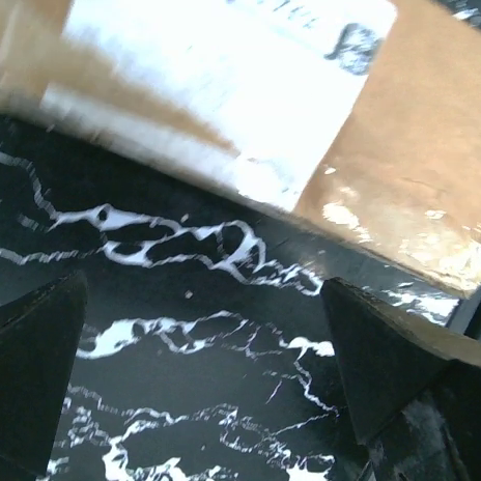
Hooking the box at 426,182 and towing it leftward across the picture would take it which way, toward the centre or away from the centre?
Toward the centre
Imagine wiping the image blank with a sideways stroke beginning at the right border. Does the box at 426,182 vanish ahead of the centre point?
Yes
